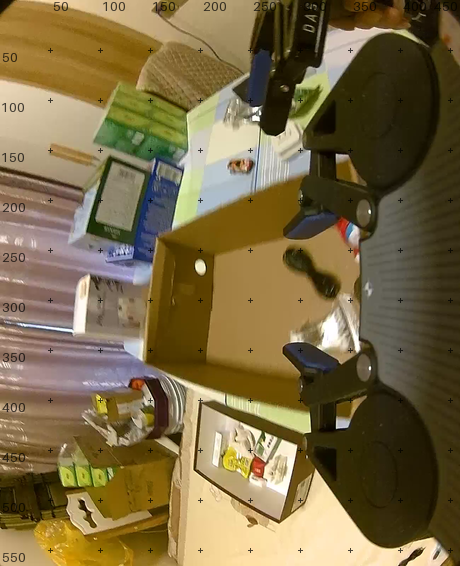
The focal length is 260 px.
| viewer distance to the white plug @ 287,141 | 38.1 centimetres |
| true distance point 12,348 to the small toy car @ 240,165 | 149.6 centimetres |
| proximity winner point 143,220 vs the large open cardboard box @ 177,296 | The large open cardboard box @ 177,296 |
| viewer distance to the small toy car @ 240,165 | 48.7 centimetres |
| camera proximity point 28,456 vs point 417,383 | Point 417,383 |
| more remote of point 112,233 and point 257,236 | Point 112,233 |
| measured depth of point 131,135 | 58.5 centimetres |
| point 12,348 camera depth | 111.0 centimetres |
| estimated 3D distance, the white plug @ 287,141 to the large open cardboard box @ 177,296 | 32.3 centimetres |
